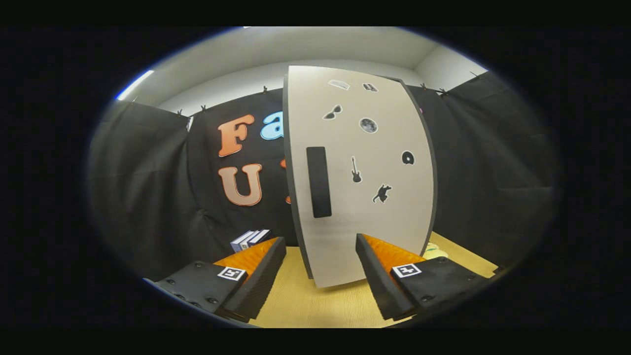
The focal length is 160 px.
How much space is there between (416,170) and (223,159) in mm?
1059

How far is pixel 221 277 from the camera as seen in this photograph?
64 mm

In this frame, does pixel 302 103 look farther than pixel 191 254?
No

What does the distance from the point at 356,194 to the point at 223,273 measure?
1.063 ft

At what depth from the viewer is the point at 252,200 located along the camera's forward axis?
36.41 inches

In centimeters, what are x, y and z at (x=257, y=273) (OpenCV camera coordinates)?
(-3.9, 6.6, 8.3)

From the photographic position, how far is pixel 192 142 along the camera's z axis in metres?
0.91

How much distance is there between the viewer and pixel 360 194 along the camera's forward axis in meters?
0.36

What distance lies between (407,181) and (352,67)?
4.958 feet

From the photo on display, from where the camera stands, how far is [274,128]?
90.3cm

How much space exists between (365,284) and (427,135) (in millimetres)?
656

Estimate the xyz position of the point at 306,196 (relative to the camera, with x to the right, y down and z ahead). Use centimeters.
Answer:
(-2.6, 3.2, 34.9)

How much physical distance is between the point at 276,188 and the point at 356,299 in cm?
76.3

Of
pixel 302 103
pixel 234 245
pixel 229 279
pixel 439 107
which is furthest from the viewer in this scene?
pixel 439 107

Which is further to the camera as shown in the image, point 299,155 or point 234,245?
point 234,245

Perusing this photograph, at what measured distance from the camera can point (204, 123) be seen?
0.92 metres

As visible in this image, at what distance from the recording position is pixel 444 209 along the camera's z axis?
84.4 centimetres

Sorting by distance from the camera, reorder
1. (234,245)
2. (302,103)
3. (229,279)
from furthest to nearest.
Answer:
(234,245) → (302,103) → (229,279)

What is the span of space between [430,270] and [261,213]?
3.183ft

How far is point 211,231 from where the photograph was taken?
904 millimetres

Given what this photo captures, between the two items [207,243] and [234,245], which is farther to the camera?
[207,243]

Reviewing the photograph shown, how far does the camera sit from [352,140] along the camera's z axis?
0.35m

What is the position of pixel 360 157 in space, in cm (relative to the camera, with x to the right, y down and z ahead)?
(9.4, -7.0, 35.2)
